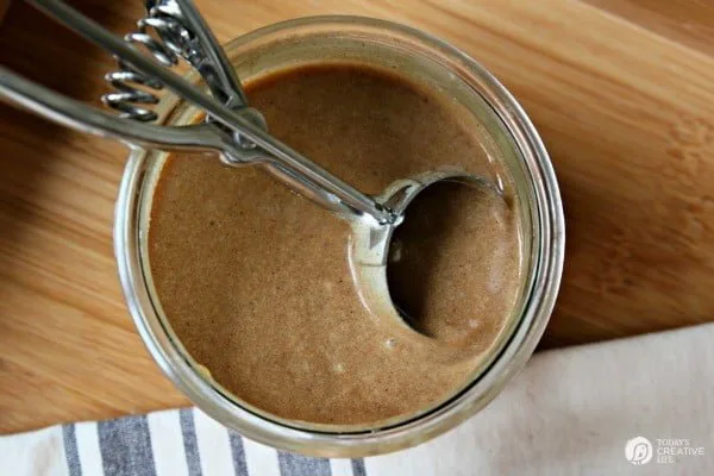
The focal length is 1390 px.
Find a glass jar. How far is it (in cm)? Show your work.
Position in the image: (496, 142)
Edges: (189, 395), (503, 88)
Size in the image = sqrt((503 - 189)^2 + (395 - 88)^2) = 439 px
Actual size: about 9.4 cm
Distance = focal length * actual size / size in the image = 1390 * 9.4 / 439 = 29.8 cm
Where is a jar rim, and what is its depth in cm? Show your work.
Position in the image: (407, 426)
Edges: (164, 369), (557, 194)
Size in the image = sqrt((557 - 164)^2 + (369 - 194)^2) = 430 px
Actual size: about 9.1 cm
Distance = focal length * actual size / size in the image = 1390 * 9.1 / 430 = 29.4 cm
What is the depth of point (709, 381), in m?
0.33
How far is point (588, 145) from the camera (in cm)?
32.4
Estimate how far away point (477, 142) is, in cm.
30.4
